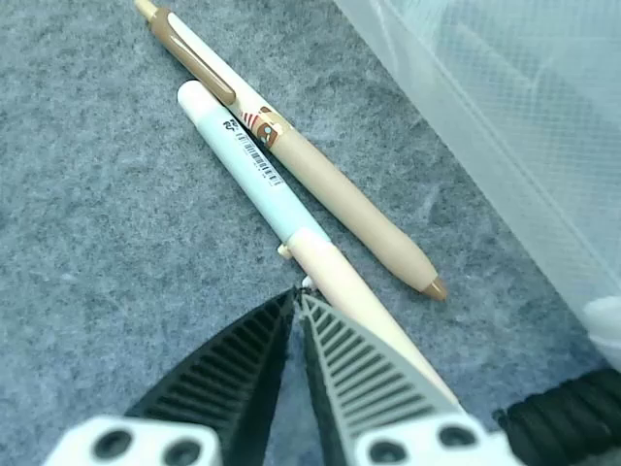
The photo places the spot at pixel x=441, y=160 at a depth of 5 in.
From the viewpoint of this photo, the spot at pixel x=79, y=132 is 6 in away.
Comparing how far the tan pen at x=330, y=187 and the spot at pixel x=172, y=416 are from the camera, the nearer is the spot at pixel x=172, y=416.
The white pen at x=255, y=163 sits 5 in from the camera.
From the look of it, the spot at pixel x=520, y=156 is 5 in from the camera.
